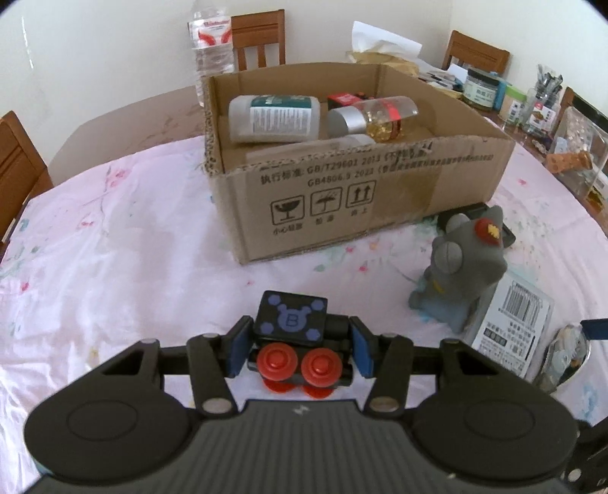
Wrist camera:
Is the spot at pixel <247, 201> nearer to the camera than the spot at pixel <160, 292>, or the other way round?
=> spot at pixel <247, 201>
Is the spot at pixel <198, 46> nearer to the camera than the spot at pixel <340, 409>, or the other way round?
=> spot at pixel <340, 409>
Is the spot at pixel <293, 374> nearer to the camera than the spot at pixel <413, 92>, or the other way round?
=> spot at pixel <293, 374>
If you measured straight from the spot at pixel <160, 292> to the spot at pixel <293, 374> with a ruler, what would you get (m)? Just the number.
=> 0.112
Could you estimate how far the spot at pixel <360, 16> is from the camera (m)? Just the number.
=> 0.938
